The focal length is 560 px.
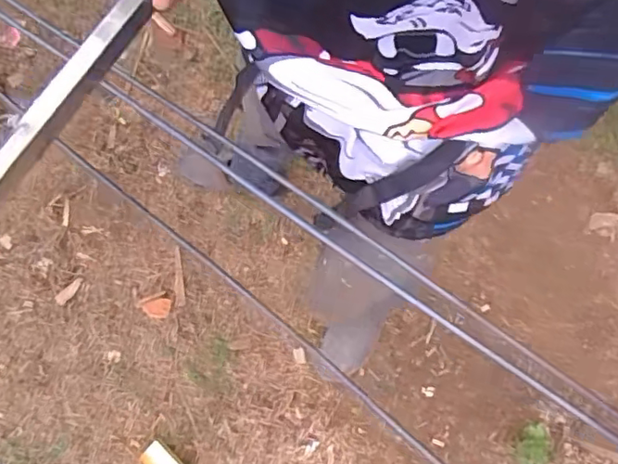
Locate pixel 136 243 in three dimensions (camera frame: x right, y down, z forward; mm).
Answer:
(-413, 28, 1302)

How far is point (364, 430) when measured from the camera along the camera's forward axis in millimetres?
1212

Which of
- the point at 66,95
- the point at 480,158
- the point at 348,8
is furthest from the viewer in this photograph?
the point at 480,158

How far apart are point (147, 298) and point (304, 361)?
38.3 centimetres

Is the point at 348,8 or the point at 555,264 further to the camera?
the point at 555,264

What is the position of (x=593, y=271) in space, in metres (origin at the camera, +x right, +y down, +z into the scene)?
(0.625, 0.086, 1.338)

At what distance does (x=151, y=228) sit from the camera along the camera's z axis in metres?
1.309

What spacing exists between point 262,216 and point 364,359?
0.398 m

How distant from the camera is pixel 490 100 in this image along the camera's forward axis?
0.411 m

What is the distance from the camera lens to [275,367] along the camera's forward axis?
1.243 metres

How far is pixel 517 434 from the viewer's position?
3.992 feet

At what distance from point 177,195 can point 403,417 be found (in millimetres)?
717

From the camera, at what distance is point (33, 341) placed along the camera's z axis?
122.3cm

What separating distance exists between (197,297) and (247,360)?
0.181 meters

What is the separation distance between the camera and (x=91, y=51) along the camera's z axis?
1.359 ft

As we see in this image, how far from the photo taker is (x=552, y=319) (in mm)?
1274

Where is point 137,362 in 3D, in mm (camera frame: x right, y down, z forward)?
(-387, 291, 1233)

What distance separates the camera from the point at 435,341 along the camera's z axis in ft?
4.174

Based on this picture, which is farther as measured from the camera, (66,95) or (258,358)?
(258,358)

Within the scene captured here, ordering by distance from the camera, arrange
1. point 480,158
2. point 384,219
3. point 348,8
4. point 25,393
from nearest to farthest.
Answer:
point 348,8
point 480,158
point 384,219
point 25,393

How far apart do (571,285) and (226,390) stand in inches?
31.15

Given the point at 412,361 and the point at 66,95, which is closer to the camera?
the point at 66,95

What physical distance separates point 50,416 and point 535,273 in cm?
110.8
